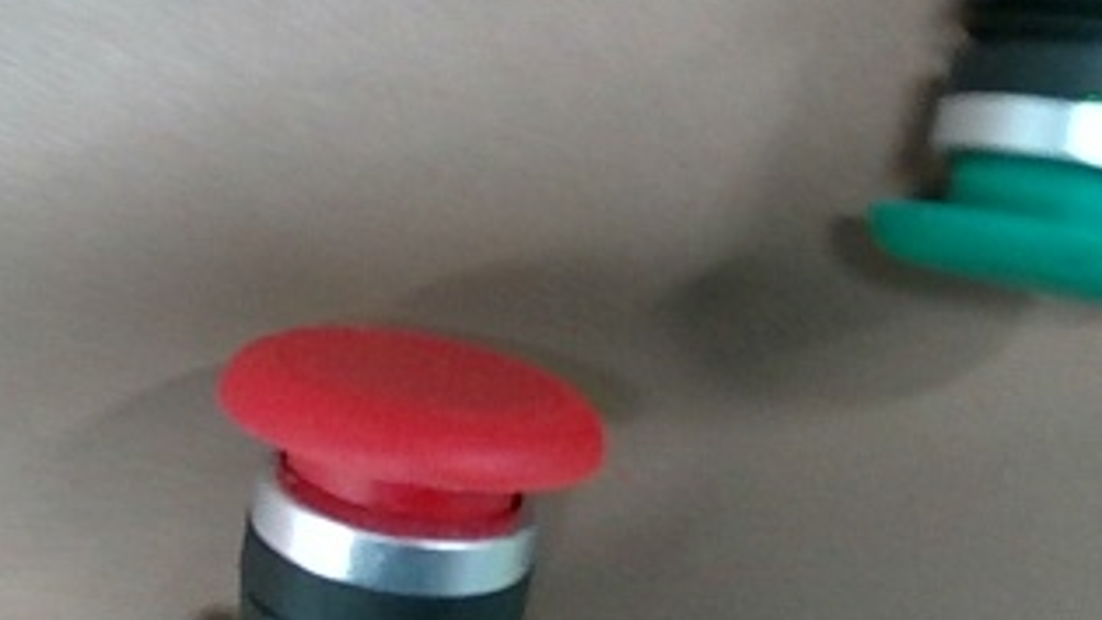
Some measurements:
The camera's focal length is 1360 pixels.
Operator: If we keep only the pixel columns to the right of the red button located at column 397, row 429's center, is the green cap located at column 1033, row 222's center kept?
Robot: yes
Operator: Wedging a spacer between the red button located at column 397, row 429 and the green cap located at column 1033, row 222, should it be placed just right or left of the red button located at column 397, row 429 in the image?
Robot: right
